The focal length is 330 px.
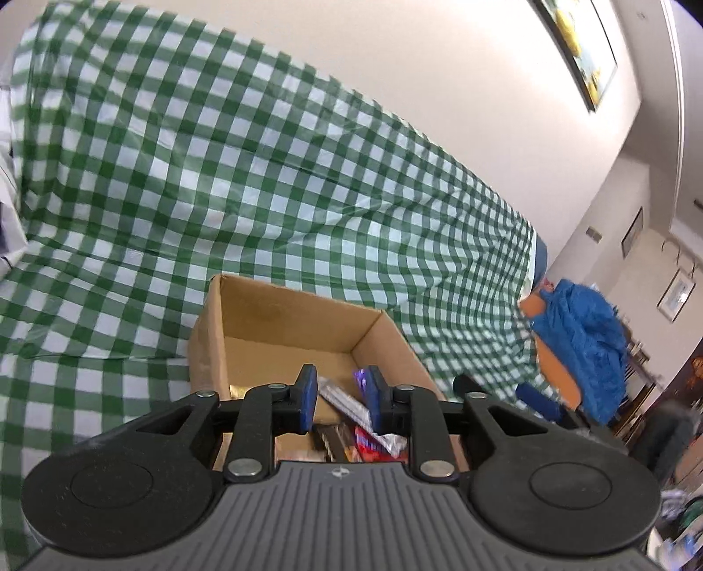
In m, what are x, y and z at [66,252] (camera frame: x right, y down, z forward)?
(-0.449, -0.067, 0.385)

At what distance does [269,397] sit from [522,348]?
1239 mm

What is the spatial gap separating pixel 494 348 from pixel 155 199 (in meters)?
1.054

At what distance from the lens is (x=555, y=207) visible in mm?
1404

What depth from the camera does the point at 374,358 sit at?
52.8cm

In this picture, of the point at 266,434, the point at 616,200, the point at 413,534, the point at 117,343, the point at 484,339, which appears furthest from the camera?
the point at 616,200

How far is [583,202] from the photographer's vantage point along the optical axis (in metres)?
1.577

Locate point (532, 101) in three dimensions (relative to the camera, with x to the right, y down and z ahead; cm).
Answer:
(72.4, -73.4, 93.1)

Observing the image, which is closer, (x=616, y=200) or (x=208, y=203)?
(x=208, y=203)

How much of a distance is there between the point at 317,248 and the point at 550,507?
663mm

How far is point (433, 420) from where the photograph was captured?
80 mm

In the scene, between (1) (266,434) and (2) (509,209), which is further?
(2) (509,209)

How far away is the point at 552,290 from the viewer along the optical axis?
135.0 cm

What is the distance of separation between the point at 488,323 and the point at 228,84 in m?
1.113

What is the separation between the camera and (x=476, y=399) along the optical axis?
0.293ft

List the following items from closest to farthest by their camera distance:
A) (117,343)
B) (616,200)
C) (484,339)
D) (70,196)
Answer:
(117,343)
(70,196)
(484,339)
(616,200)

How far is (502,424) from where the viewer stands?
8.0 centimetres

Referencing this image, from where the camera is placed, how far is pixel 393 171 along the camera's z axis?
72.2 cm

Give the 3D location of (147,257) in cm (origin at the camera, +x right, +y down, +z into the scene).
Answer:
(-34.5, -6.3, 50.1)

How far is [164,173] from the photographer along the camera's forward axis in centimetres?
44.9

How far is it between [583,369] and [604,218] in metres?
2.308

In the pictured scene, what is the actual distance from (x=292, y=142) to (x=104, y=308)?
17.30 inches

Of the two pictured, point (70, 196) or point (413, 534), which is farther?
point (70, 196)
